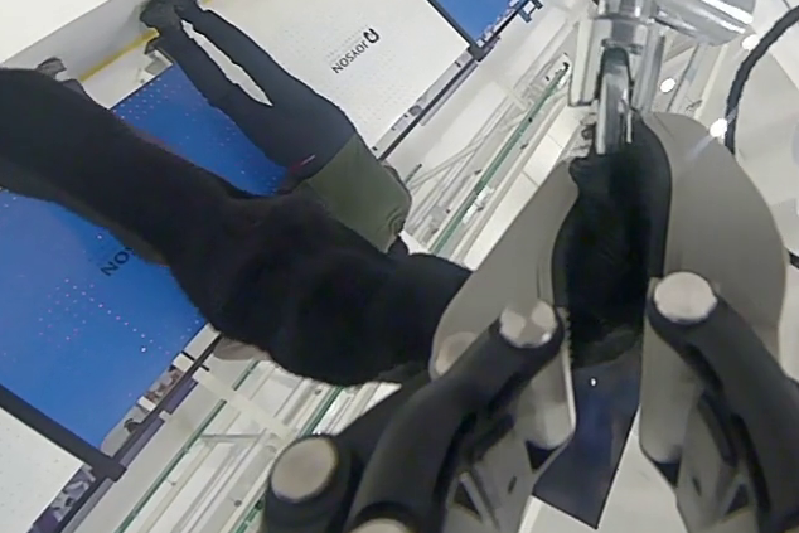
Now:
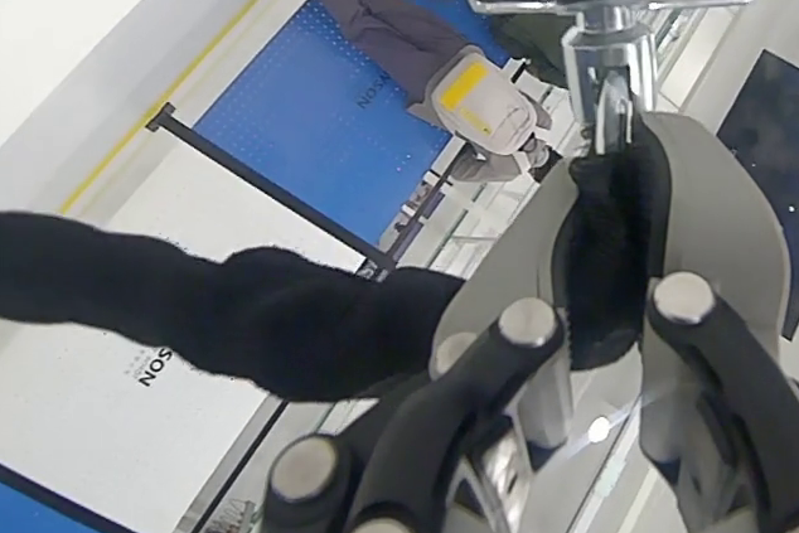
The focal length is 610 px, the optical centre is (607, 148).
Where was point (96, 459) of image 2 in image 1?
out of view
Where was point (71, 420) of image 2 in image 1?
out of view
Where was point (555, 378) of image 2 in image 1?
on the gripper
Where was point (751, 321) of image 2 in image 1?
on the gripper
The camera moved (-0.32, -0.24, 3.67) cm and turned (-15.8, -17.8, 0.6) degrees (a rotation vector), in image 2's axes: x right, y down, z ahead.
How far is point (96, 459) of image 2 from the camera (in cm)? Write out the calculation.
Same point in image 1: out of view, so can't triangulate
Estimated depth ≈ 231.5 cm
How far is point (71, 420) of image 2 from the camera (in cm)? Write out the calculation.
Same point in image 1: out of view, so can't triangulate
Estimated depth ≈ 230.1 cm
